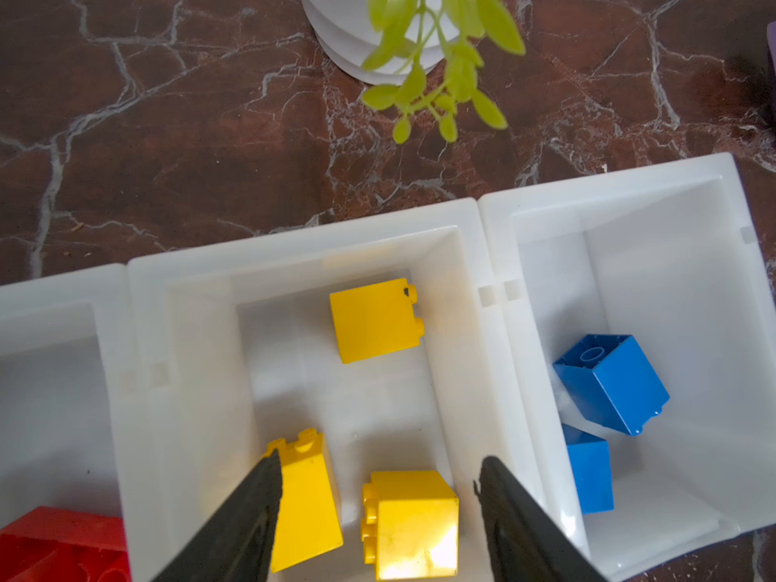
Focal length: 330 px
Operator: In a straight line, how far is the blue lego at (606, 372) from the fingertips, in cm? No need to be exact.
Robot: Approximately 14 centimeters
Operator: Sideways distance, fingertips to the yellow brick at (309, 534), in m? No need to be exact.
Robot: Left: 0.03 meters
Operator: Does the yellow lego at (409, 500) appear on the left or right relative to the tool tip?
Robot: Right
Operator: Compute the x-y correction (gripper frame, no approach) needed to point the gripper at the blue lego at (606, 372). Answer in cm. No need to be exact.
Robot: Right: 12 centimeters / down: 3 centimeters
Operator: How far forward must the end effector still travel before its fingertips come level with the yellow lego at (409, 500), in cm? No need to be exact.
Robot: Approximately 3 centimeters
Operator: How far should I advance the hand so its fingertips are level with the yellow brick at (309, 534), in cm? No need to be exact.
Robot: Approximately 2 centimeters
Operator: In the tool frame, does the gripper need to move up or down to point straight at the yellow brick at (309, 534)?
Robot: Down
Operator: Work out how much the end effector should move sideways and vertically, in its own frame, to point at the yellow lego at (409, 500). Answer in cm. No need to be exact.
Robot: Right: 1 centimeter, then down: 6 centimeters
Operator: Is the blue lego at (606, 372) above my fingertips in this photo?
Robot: Yes
